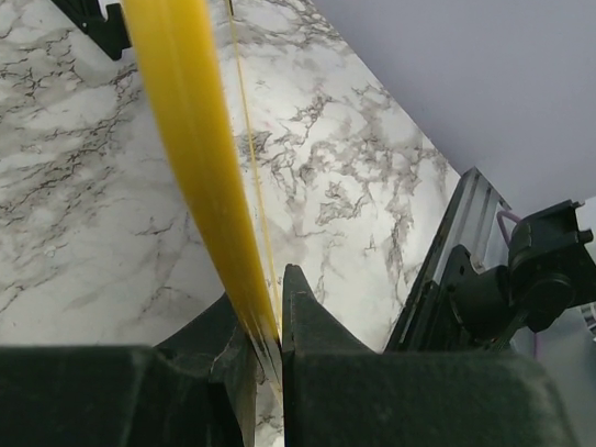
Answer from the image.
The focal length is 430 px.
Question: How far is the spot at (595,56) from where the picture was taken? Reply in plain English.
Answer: Looks like 53.4 centimeters.

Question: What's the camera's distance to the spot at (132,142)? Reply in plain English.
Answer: Approximately 30.6 centimeters.

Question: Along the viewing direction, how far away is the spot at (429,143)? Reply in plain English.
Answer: Around 64.0 centimeters.

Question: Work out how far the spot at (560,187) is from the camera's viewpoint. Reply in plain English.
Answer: Depth: 63.4 centimeters.

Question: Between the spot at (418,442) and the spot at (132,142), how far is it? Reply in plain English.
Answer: Straight line: 31.2 centimeters.

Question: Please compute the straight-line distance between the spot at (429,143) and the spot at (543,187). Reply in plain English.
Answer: Roughly 18.5 centimeters.

